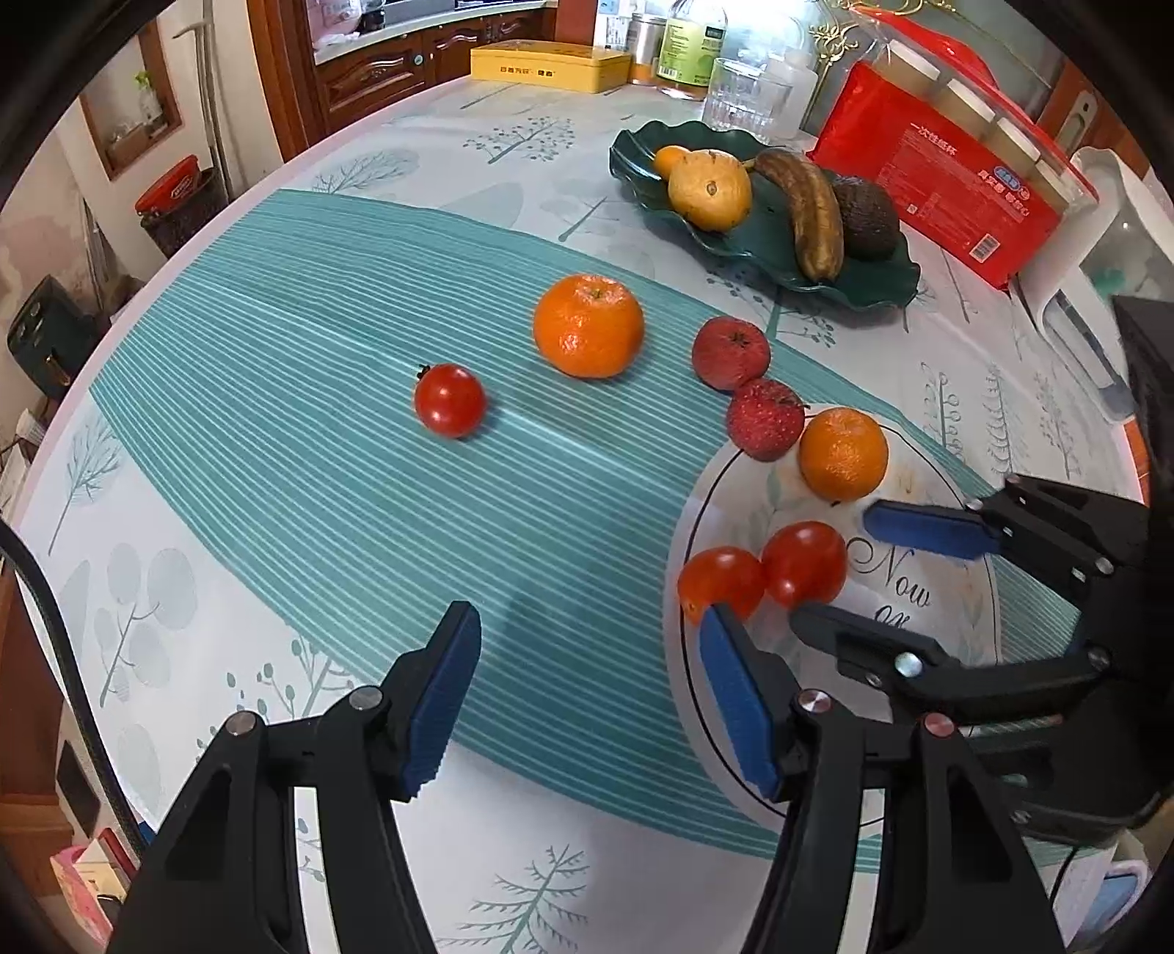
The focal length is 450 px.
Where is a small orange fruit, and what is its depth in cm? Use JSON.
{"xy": [588, 323], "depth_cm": 16.1}
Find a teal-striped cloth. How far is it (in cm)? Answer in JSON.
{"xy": [258, 392], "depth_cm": 17.3}
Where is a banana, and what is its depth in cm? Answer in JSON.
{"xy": [817, 223], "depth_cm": 21.1}
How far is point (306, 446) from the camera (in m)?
0.16
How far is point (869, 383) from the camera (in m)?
0.21
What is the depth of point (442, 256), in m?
0.22
